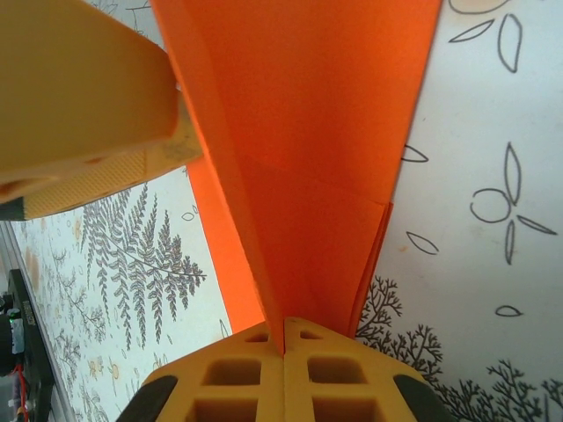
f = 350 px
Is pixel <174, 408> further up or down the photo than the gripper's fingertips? Down.
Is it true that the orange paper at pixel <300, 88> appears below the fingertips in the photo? No.
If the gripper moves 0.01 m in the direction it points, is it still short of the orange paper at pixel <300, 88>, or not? Yes.
